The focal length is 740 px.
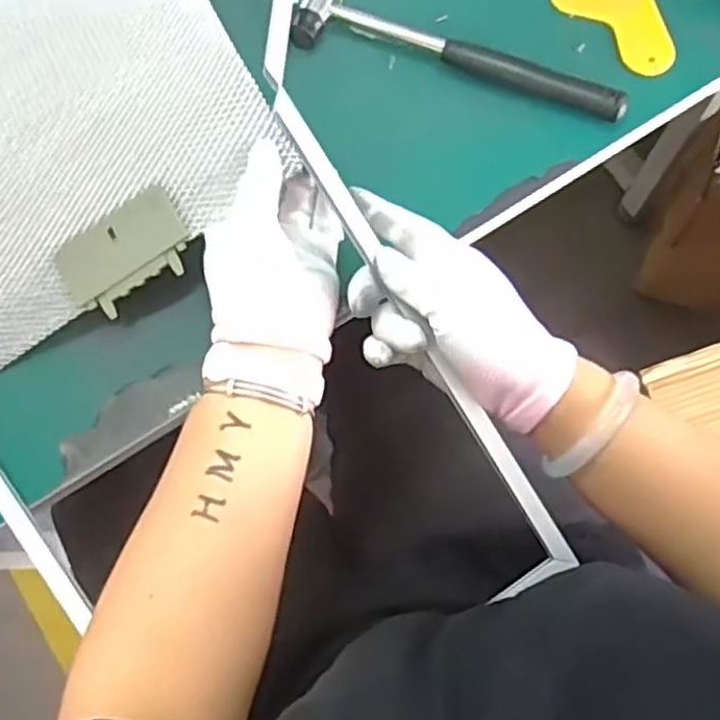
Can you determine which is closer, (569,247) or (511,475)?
(511,475)

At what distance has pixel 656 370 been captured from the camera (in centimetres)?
82.8

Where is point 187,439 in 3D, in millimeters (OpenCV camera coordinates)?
(-93, 43, 398)

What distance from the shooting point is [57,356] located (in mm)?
476

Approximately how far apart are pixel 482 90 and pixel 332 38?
0.381 feet

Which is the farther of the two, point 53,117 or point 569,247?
point 569,247

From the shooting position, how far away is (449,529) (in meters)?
0.540

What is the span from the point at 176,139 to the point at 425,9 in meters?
0.223

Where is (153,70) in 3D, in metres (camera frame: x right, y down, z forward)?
(-0.133, -0.186, 0.479)

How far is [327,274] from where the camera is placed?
45.6cm

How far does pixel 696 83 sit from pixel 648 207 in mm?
790

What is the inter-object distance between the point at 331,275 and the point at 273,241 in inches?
1.75

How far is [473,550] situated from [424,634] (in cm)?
20.6

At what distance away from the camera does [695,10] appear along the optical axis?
53.4 centimetres

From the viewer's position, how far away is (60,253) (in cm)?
47.6

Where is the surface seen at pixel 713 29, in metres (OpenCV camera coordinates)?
(0.253, -0.236, 0.526)

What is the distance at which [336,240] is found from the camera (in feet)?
1.595

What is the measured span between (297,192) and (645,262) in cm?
94.7

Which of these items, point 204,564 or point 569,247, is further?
point 569,247

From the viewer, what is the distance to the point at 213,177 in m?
0.457

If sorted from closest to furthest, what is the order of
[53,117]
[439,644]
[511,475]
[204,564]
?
1. [439,644]
2. [204,564]
3. [511,475]
4. [53,117]

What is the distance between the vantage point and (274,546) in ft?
1.305

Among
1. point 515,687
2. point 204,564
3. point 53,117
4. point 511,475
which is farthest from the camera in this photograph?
point 53,117
